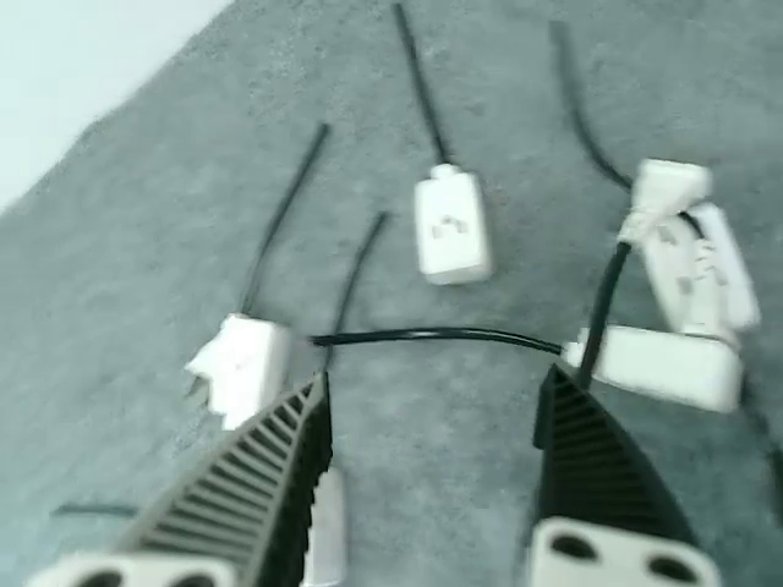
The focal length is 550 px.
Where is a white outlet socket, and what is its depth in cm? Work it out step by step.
Pixel: (452, 228)
Opposite edges: (444, 162), (457, 283)
Span in pixels = √((457 − 444)² + (283 − 162)²) = 122 px
True span ≈ 6.1 cm
Distance from the camera = focal length × true span ÷ span in pixels = 550 × 6.1 ÷ 122 = 27.5 cm
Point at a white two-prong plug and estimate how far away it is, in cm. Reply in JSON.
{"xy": [241, 363], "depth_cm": 27.9}
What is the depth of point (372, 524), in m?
0.25
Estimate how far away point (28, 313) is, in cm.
38.8
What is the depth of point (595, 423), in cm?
10.4
